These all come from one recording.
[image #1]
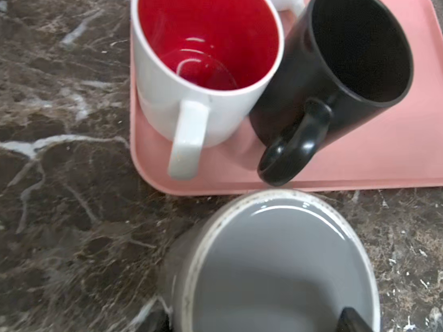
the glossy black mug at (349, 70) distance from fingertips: 196 millimetres
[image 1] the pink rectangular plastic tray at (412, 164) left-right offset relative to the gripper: 176 millimetres to the right
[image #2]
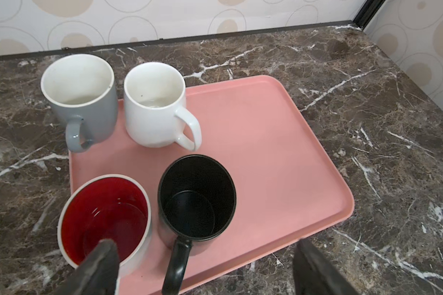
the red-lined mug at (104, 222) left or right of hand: Left
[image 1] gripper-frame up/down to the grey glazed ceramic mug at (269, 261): 20 millimetres up
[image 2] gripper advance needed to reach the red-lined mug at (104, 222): 151 millimetres
